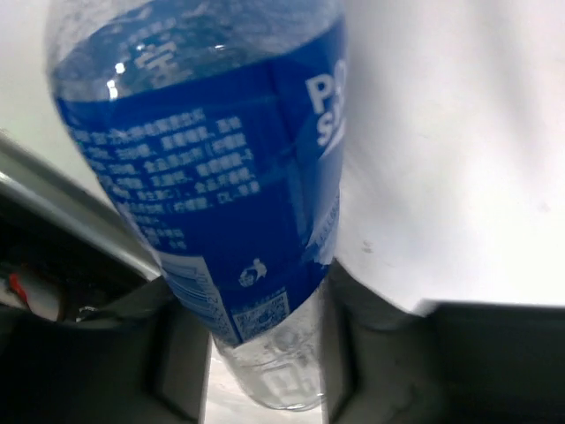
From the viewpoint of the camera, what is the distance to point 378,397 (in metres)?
0.061

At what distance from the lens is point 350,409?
7.6cm

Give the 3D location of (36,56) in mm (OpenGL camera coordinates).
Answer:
(-82, 52, -114)

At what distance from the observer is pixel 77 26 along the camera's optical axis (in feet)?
0.339

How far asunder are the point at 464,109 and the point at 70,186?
6.53 inches

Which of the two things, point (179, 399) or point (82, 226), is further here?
point (82, 226)

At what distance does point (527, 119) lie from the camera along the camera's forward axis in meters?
0.132

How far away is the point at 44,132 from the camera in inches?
5.25

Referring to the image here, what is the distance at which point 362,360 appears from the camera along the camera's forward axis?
62 mm

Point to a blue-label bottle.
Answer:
(229, 177)

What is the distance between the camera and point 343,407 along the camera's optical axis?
3.13 inches

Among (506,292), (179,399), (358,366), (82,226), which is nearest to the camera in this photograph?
(358,366)

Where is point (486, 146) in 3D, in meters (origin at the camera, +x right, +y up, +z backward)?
(0.083, 0.028, -0.140)

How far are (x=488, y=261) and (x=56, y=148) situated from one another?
0.720 ft

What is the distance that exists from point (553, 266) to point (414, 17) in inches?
6.70

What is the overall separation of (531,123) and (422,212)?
0.056m

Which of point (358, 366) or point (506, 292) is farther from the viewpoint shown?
point (506, 292)

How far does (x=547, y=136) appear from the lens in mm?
137
